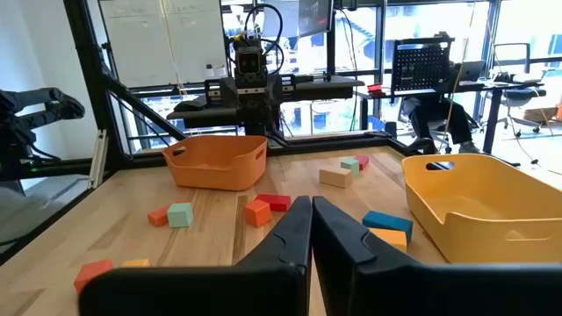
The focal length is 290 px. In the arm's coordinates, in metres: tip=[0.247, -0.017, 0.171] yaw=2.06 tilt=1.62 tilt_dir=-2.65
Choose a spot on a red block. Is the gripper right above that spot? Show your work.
Red block: pixel (98, 267)
Spot straight below the gripper: below the picture
Gap right in the picture ≈ -0.234 m
Gap up in the picture ≈ 0.175 m
Picture right, in the arm's axes = (cos(yaw), sin(yaw)) = (cos(2.06), sin(2.06)) = (-0.470, 0.883)
Picture up, in the arm's axes = (-sin(yaw), cos(yaw)) = (-0.883, -0.470)
Move = gap right * picture right + gap up * picture up = -0.234 * (-0.470, 0.883) + 0.175 * (-0.883, -0.470) = (-0.045, -0.289) m
New position = tip + move = (0.247, -0.017) + (-0.045, -0.289) = (0.202, -0.306) m
Length of the move = sqrt((-0.045)^2 + (-0.289)^2) = 0.292 m
Lined up (within 0.02 m)? 0.292 >= 0.02, so no
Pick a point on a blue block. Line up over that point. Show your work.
Blue block: pixel (378, 219)
Spot straight below the gripper: below the picture
Gap right in the picture ≈ 0.108 m
Gap up in the picture ≈ 0.248 m
Picture right, in the arm's axes = (cos(yaw), sin(yaw)) = (cos(2.06), sin(2.06)) = (-0.470, 0.883)
Picture up, in the arm's axes = (-sin(yaw), cos(yaw)) = (-0.883, -0.470)
Move = gap right * picture right + gap up * picture up = 0.108 * (-0.470, 0.883) + 0.248 * (-0.883, -0.470) = (-0.270, -0.021) m
New position = tip + move = (0.247, -0.017) + (-0.270, -0.021) = (-0.023, -0.038) m
Length of the move = sqrt((-0.270)^2 + (-0.021)^2) = 0.271 m
Lined up to begin with (within 0.02 m)? 0.271 >= 0.02, so no
